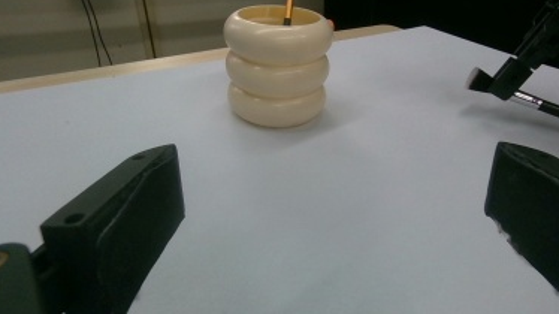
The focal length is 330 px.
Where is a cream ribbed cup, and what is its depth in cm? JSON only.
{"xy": [277, 63], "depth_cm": 28.0}
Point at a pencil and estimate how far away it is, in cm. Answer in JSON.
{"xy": [289, 2], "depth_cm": 32.9}
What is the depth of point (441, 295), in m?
0.186
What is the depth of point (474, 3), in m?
1.055
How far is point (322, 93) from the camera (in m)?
0.331
